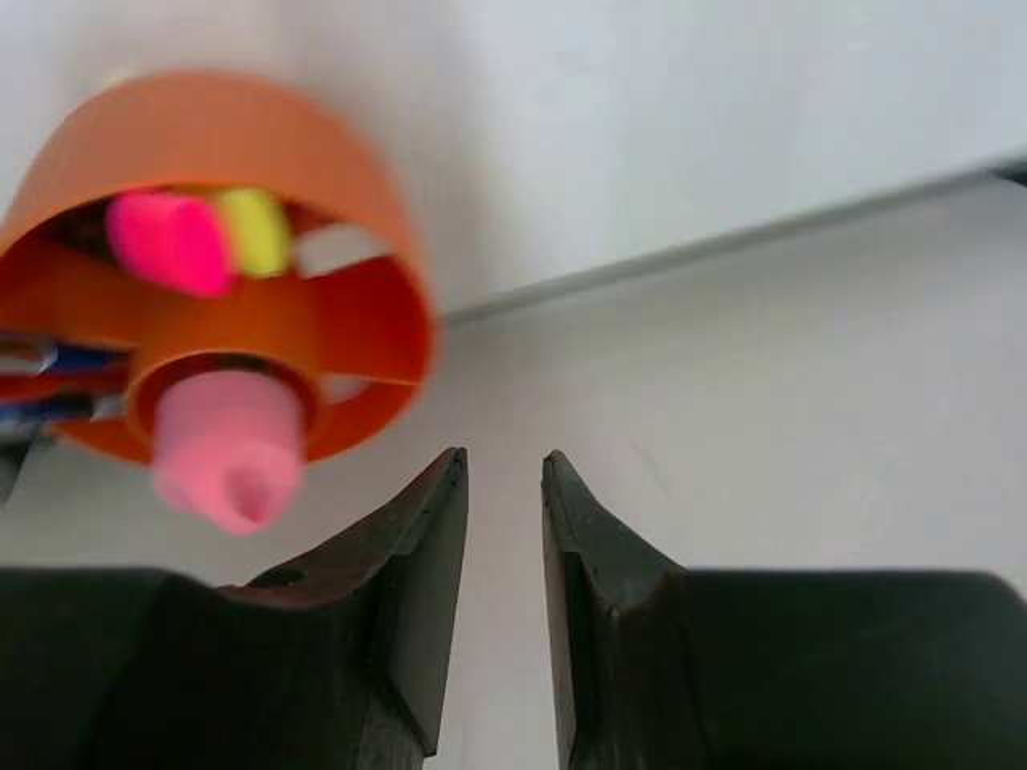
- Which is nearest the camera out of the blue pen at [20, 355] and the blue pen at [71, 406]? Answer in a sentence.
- Pretty sure it's the blue pen at [20, 355].
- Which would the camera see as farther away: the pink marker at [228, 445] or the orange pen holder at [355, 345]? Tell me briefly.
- Looks like the orange pen holder.
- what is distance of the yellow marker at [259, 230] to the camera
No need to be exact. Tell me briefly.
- Somewhere near 7 in.
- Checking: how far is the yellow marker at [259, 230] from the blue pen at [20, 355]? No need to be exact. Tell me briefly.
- Looks like 3 in.
